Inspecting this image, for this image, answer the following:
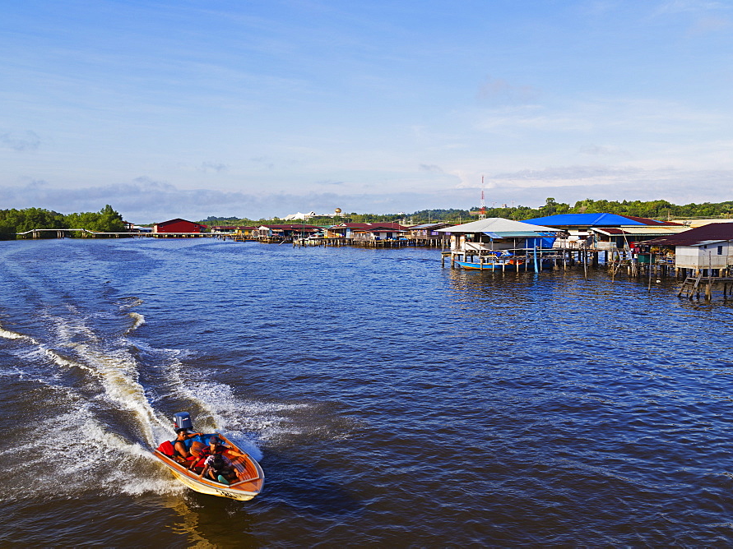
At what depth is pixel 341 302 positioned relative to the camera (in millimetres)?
43886

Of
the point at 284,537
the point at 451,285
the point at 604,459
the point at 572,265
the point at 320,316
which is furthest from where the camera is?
the point at 572,265

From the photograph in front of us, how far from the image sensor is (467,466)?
50.6ft

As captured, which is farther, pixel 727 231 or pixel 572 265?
pixel 572 265

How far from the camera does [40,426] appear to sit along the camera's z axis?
1874cm

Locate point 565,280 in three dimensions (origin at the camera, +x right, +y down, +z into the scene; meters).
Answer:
(20.80, 0.66, 56.02)

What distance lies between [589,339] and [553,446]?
1472 cm

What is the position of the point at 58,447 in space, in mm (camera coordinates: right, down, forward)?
(-9548, 5385, 17122)

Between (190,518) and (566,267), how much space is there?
2501 inches

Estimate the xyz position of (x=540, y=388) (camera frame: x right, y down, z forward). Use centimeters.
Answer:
(700, 458, 2156)

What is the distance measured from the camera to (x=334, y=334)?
103 ft

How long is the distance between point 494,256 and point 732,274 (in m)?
24.5

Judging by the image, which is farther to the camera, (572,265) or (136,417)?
(572,265)

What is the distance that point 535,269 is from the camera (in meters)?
63.6

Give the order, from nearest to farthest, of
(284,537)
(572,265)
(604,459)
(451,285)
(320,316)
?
(284,537), (604,459), (320,316), (451,285), (572,265)

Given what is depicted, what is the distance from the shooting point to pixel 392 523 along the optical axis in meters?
12.9

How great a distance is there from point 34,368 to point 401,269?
2086 inches

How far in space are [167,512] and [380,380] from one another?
1086 cm

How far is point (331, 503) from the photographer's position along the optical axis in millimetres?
13865

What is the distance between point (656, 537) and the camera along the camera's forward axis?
1205 cm

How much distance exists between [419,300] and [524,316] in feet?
33.0

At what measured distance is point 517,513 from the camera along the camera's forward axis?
13172 mm

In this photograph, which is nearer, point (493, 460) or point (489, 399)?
point (493, 460)
